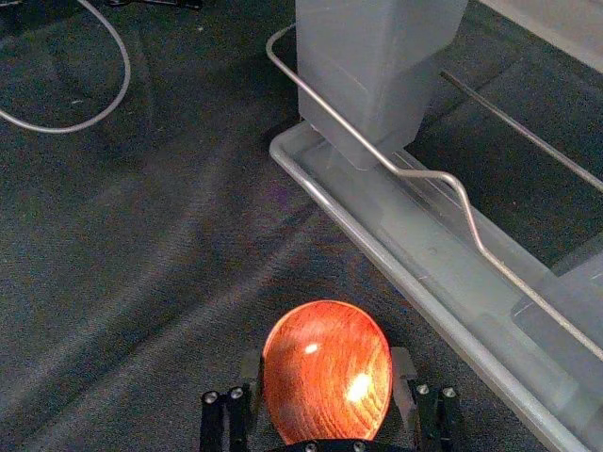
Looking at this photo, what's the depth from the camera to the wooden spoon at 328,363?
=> 16.9cm
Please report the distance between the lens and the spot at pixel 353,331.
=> 17.2cm
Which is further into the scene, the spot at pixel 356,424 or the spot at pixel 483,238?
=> the spot at pixel 483,238
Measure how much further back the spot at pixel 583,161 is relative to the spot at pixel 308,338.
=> 8.8cm
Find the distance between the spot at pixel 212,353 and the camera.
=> 19.5cm
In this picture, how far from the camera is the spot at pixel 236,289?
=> 21.1cm
